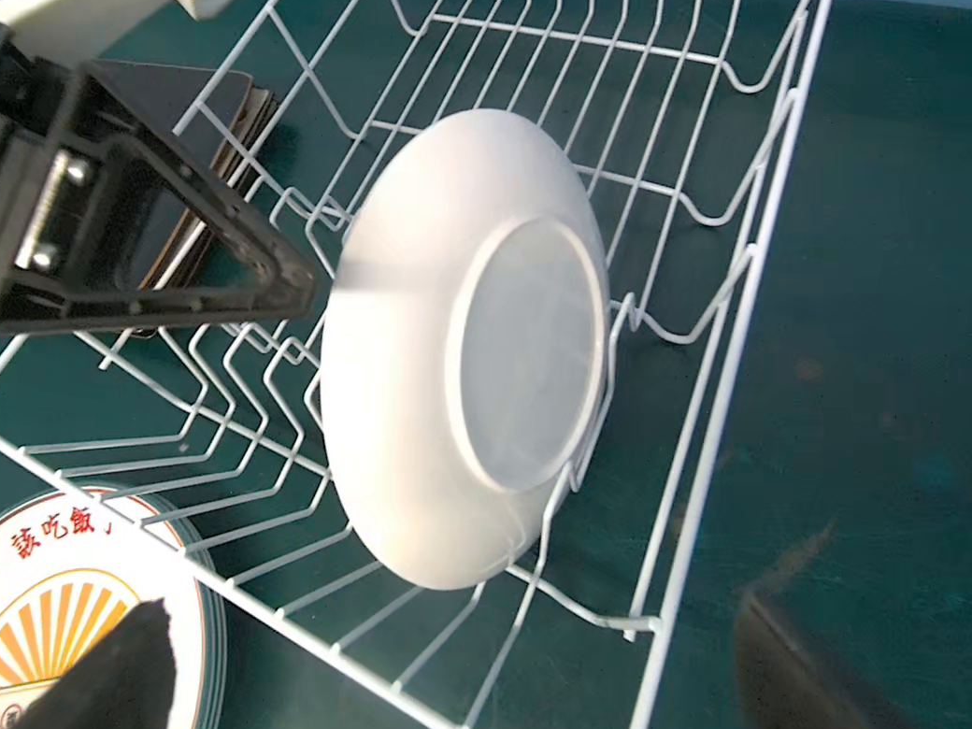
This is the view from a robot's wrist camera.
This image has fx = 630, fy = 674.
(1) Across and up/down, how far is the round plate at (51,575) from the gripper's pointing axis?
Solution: In the tool frame, pointing the fingers straight at the round plate at (51,575) calls for a shift of 23.2 cm left and 22.6 cm down.
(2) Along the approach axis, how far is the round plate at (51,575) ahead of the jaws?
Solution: The along-axis distance from the fingertips to the round plate at (51,575) works out to 19.7 cm.
